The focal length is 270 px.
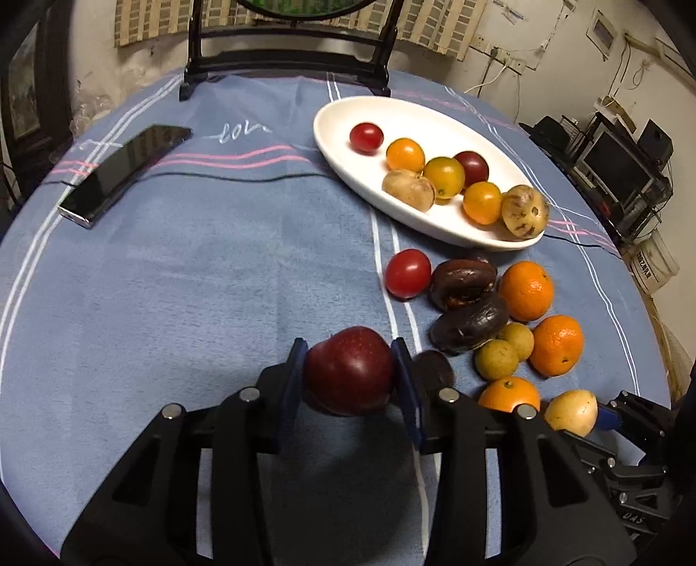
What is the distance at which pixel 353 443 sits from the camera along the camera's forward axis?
0.109 metres

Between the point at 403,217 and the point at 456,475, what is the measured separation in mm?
153

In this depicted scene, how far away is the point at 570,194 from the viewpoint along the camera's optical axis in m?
0.363

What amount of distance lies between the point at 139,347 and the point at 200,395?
0.149ft

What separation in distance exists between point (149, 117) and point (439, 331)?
1.323ft

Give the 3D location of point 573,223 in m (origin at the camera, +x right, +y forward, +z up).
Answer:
(0.335, 0.287, 0.078)

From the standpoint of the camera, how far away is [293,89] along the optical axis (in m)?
0.330

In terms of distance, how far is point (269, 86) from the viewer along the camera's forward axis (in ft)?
1.056

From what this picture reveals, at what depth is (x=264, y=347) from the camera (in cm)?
12.6

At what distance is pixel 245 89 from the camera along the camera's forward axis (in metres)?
0.311

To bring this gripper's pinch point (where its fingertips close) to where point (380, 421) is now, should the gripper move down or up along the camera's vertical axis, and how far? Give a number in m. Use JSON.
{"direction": "down", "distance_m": 0.037}

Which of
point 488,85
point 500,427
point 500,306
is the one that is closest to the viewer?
point 500,427

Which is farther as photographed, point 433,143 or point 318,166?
point 433,143

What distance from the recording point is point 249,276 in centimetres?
14.7

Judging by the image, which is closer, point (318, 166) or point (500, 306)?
point (500, 306)

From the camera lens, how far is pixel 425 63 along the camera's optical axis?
2.751 ft

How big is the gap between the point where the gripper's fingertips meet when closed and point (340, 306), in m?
0.026

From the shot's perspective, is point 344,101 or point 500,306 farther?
point 344,101

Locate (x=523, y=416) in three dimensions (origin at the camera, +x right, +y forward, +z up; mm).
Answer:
(55, 61, -44)

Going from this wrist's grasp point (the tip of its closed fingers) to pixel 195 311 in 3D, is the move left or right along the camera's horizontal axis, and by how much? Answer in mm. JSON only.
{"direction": "left", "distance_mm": 82}

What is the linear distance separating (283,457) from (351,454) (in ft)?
0.103

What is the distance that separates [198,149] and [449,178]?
0.233 m

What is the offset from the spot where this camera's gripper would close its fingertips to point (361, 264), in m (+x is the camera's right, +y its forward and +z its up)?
(0.009, 0.040, 0.042)

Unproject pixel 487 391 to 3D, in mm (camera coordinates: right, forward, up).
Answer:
(74, 119, -62)

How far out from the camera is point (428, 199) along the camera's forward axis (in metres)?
0.176

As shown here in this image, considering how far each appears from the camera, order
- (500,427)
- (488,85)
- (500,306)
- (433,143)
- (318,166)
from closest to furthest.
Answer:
(500,427)
(500,306)
(318,166)
(433,143)
(488,85)

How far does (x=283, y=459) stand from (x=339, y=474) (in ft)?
0.088
